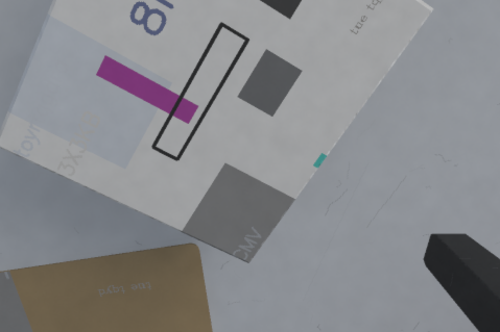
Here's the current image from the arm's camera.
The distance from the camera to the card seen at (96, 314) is 18.3 cm.
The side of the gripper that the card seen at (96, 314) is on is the left.
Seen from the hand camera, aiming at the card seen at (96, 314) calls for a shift down.
